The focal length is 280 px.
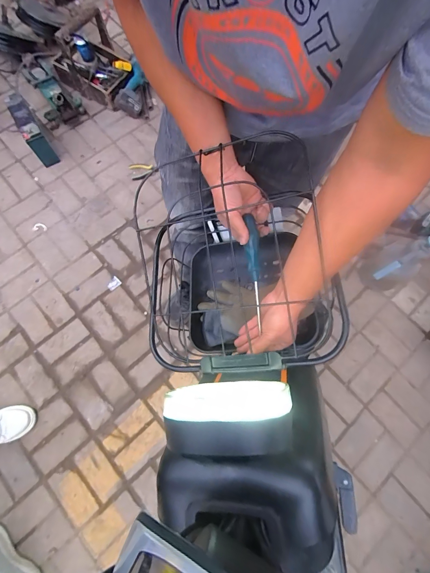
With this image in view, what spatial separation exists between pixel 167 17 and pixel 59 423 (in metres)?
1.140

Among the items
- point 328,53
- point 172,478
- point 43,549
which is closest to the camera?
point 328,53

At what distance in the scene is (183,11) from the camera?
0.263 m

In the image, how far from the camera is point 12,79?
135.1 cm

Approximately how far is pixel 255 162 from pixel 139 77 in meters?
1.166

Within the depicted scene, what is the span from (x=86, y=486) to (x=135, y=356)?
0.434 metres

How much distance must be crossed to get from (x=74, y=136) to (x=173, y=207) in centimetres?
97.0

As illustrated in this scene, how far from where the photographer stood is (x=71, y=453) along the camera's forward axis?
0.947 meters

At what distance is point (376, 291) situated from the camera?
1095mm

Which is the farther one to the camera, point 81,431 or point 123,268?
point 123,268

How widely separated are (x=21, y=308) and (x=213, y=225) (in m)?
0.905

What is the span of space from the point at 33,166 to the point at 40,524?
136.7cm

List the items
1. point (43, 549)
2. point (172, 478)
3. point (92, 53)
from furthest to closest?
point (92, 53)
point (43, 549)
point (172, 478)

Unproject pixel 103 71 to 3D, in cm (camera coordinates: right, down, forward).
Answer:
(-53.6, -103.4, 134.1)

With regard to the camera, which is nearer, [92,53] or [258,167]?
[258,167]

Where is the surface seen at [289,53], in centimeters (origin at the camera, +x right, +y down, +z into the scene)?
(6.6, -20.7, 24.7)

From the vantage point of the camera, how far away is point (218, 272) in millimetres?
640

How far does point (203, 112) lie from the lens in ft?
1.250

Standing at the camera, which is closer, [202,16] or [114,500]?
[202,16]

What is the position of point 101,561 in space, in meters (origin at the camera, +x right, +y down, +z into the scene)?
(-0.349, 0.845, 0.858)

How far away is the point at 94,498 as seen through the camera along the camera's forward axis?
2.980ft

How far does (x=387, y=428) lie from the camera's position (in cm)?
101.1

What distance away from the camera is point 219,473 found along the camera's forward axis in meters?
0.300
